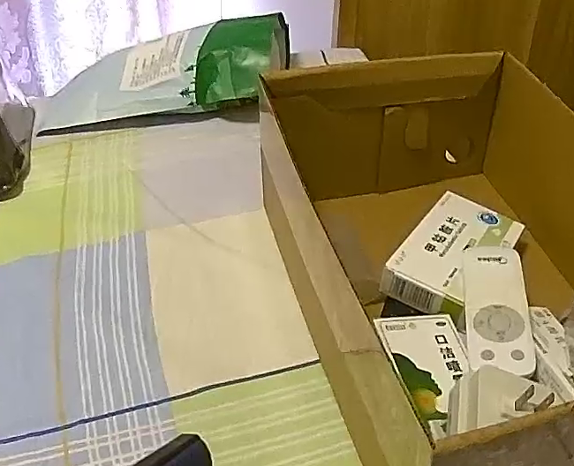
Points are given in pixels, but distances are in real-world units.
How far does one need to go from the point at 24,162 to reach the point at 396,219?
36.9cm

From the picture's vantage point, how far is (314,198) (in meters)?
0.561

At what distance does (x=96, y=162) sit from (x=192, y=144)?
9.6 cm

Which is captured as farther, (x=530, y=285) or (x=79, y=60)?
(x=79, y=60)

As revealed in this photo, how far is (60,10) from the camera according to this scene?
4.758 ft

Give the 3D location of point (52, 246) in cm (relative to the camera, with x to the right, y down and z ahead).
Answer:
(-20.0, 0.9, 53.6)

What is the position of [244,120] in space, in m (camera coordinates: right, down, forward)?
(-0.046, -0.115, 0.676)

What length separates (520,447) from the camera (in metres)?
0.254

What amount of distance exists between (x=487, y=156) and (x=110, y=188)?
34.4 cm

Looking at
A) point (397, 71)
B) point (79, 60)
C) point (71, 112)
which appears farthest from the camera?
point (79, 60)

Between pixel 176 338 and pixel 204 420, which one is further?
pixel 176 338

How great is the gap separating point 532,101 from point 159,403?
0.356 metres

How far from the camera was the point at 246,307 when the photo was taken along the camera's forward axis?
0.478 meters

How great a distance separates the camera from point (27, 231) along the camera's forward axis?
1.805 ft

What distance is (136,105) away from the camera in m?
0.663

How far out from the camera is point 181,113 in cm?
68.7

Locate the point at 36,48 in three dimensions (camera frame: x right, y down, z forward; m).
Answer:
(-0.625, -0.446, 1.491)

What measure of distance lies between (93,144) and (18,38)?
100.2 centimetres

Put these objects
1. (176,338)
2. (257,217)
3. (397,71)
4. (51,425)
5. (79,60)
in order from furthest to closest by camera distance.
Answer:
1. (79,60)
2. (257,217)
3. (397,71)
4. (176,338)
5. (51,425)

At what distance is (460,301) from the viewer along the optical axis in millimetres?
419

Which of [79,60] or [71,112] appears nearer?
[71,112]

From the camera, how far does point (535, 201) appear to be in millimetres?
511

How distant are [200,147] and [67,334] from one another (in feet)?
0.803
